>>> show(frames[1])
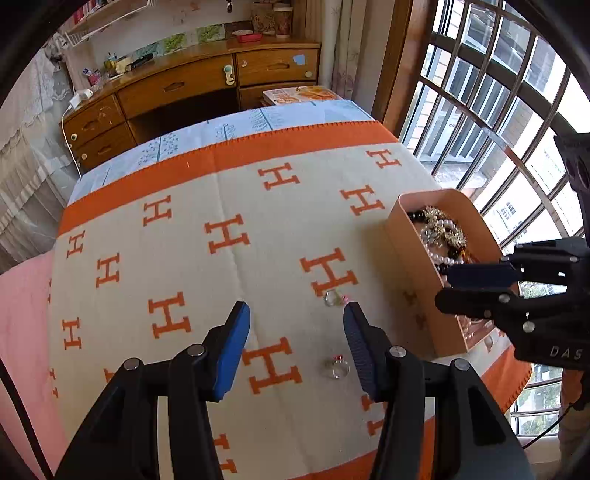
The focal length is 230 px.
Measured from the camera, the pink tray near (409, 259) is 220 millimetres away.
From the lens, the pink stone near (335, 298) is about 216 millimetres away.
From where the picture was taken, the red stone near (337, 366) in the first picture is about 184 millimetres away.
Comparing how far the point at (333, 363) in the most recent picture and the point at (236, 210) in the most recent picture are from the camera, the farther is the point at (236, 210) in the most recent picture.
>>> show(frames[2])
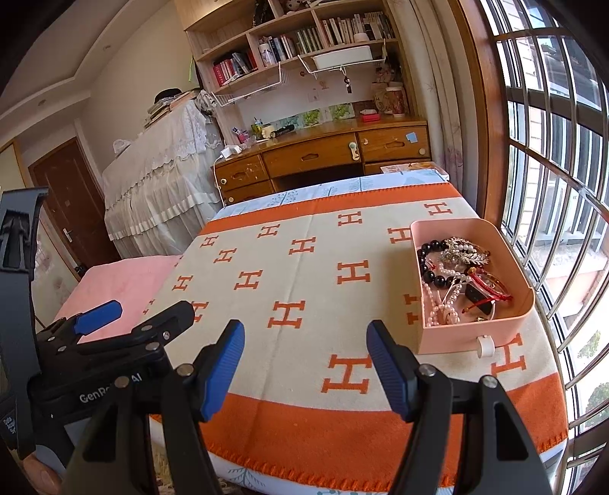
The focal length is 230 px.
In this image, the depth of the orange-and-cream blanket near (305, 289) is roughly 327 millimetres.
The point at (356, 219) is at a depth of 429 millimetres.
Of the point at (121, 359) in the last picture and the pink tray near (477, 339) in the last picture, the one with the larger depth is the pink tray near (477, 339) in the last picture.
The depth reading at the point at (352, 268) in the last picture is 331 millimetres.
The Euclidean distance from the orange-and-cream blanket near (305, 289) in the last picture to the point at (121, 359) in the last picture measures 264 millimetres.
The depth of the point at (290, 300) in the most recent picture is 319 millimetres.
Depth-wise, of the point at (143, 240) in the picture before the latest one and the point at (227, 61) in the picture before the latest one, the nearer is the point at (143, 240) in the picture before the latest one.
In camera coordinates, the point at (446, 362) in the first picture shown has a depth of 178 millimetres.
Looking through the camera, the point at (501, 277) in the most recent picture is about 221 millimetres away.
